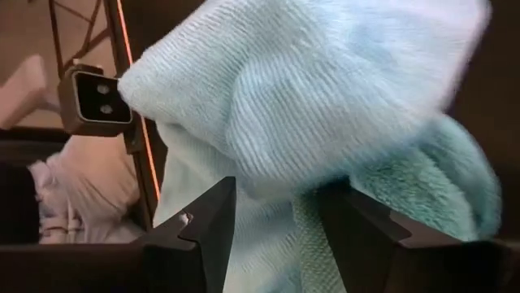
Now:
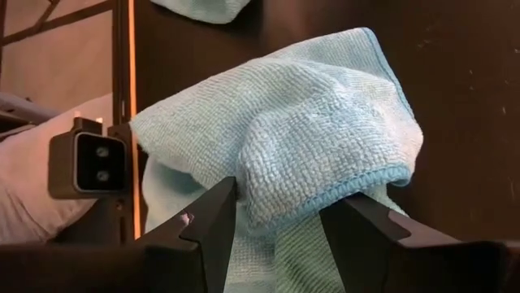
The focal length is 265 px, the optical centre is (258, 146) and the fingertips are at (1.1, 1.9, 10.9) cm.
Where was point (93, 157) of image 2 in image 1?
[94, 93]
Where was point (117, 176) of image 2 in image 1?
[120, 110]
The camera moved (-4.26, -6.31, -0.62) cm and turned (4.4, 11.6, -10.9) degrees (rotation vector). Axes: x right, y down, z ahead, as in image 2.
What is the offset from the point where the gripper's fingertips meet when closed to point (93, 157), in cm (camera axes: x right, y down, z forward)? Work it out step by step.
In image 1: (94, 93)
Lens distortion: small
With the camera's turn undone = (94, 93) rotated by (-4.4, -11.6, 10.9) degrees = (26, 67)
Disparity in y = 67 - 157 = -90 px
Pixels from centre = 67 - 146 = -79 px
Depth = (focal length * move down - pixels from centre * move ahead) / disparity = (265 * (-6.31) - (-79) * (-0.62)) / (-90) = (-1672.15 - 48.98) / (-90) = -1721.13 / (-90) = 19.1 cm
Right of the camera ~ -12.1 cm
Down from the camera ~ 0.8 cm
Offset = (right, down, depth) - fingertips = (-12.1, 0.8, 19.1) - (1.1, 1.9, 10.9) = (-13.2, -1.1, 8.2) cm
Between the fingers? no
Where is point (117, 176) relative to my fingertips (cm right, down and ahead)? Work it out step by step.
In image 1: (120, 110)
Lens distortion: small
With the camera's turn undone = (120, 110) rotated by (-4.4, -11.6, 10.9) degrees = (54, 93)
Disparity in y = 93 - 176 = -83 px
Pixels from centre = 93 - 146 = -53 px
Depth = (focal length * move down - pixels from centre * move ahead) / disparity = (265 * (-6.31) - (-53) * (-0.62)) / (-83) = (-1672.15 - 32.86) / (-83) = -1705.01 / (-83) = 20.5 cm
Right of the camera = (x - centre x) * depth / focal length = (117 - 258) * 20.5 / 265 = -10.9 cm
Down from the camera = (y - centre y) * depth / focal length = (176 - 146) * 20.5 / 265 = 2.3 cm
Offset = (right, down, depth) - fingertips = (-10.9, 2.3, 20.5) - (1.1, 1.9, 10.9) = (-12.0, 0.4, 9.6) cm
Between the fingers? no
